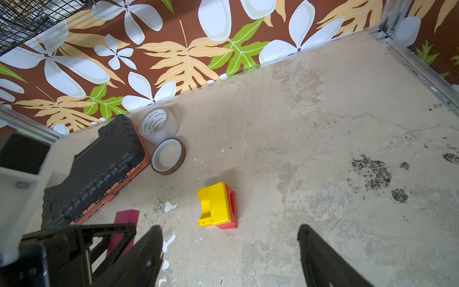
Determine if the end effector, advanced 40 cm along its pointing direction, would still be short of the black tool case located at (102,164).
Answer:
no
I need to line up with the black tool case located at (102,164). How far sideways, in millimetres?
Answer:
left by 303 mm
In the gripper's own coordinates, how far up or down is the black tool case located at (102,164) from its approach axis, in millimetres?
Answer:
down by 135 mm
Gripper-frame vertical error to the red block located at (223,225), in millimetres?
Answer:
down by 146 mm
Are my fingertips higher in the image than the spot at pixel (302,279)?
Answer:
yes
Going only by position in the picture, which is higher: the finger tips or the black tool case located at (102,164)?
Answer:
the black tool case located at (102,164)
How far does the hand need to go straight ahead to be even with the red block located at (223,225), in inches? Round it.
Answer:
roughly 5 in
